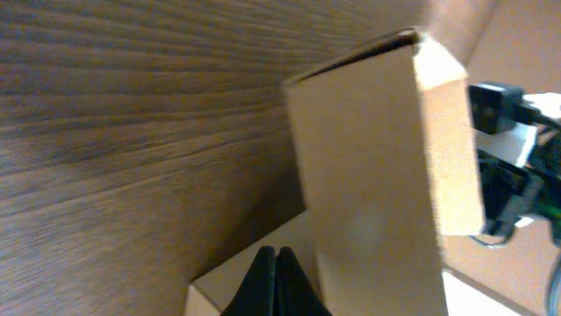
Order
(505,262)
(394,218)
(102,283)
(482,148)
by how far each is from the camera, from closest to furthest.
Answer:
(394,218) < (102,283) < (482,148) < (505,262)

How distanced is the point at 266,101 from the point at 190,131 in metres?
0.04

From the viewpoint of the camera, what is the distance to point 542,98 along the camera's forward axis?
0.820 ft

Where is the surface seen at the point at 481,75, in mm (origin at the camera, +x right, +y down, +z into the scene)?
(572, -237, 805)

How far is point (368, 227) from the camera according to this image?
8.4cm

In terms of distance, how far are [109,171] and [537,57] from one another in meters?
1.00

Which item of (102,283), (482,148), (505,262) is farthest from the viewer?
(505,262)

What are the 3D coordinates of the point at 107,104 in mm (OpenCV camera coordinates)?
(-50, -15, 80)

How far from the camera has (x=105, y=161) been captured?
0.09m

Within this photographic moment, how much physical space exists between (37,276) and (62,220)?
1.9cm

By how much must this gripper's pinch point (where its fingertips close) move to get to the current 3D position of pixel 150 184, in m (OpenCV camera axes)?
(-0.047, -0.024, 0.009)

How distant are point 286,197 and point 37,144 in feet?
0.50

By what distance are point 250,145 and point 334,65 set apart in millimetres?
72

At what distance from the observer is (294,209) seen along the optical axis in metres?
0.23

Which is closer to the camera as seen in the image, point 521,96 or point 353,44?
point 353,44

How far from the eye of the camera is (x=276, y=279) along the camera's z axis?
0.234ft

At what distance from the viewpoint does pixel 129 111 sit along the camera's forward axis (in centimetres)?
8.6

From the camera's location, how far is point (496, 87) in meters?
0.26

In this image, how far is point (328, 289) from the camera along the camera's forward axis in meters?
0.10

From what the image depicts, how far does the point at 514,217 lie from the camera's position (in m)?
0.26

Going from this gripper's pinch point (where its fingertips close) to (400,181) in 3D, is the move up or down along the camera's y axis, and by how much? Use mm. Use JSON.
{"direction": "up", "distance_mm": 28}

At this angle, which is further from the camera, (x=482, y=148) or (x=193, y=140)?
(x=482, y=148)

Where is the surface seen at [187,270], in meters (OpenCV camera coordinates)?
(-0.049, 0.058, 0.147)

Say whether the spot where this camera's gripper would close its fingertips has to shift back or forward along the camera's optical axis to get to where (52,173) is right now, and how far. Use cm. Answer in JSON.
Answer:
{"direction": "back", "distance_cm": 1.9}

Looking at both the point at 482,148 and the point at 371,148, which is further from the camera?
the point at 482,148

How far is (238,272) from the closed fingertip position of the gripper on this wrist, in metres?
0.08
